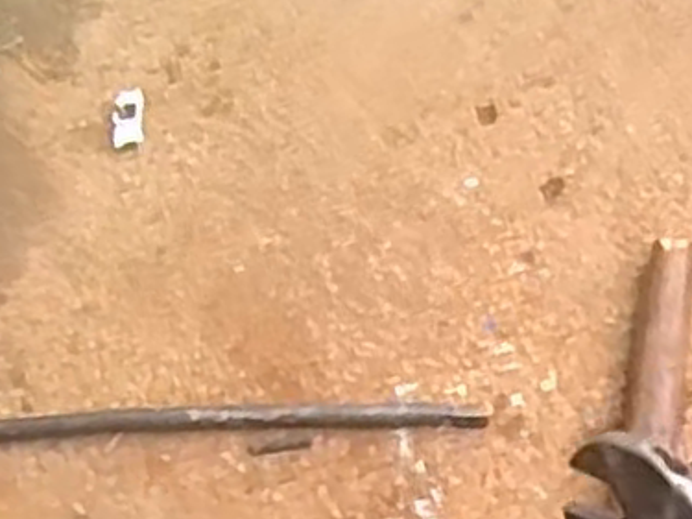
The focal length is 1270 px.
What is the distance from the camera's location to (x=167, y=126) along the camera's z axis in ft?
3.494

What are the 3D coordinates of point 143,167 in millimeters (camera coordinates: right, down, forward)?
(-168, -75, 1039)

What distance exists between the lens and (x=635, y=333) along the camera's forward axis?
88.4cm

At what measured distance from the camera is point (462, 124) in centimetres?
103.2

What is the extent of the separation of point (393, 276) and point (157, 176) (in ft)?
0.725

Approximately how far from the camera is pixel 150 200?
101.6cm

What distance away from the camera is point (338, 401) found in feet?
2.928

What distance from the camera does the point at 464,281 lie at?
0.942 metres

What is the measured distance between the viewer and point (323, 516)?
2.758 feet

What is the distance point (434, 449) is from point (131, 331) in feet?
0.809

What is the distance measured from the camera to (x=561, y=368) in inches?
35.02

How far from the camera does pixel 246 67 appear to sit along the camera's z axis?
1094mm

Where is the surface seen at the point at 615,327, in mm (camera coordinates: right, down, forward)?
(190, 49, 906)

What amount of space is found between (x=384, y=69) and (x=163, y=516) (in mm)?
428

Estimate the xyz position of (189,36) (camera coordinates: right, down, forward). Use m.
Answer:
(-0.140, -0.198, 1.132)

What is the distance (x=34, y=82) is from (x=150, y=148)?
0.468 ft
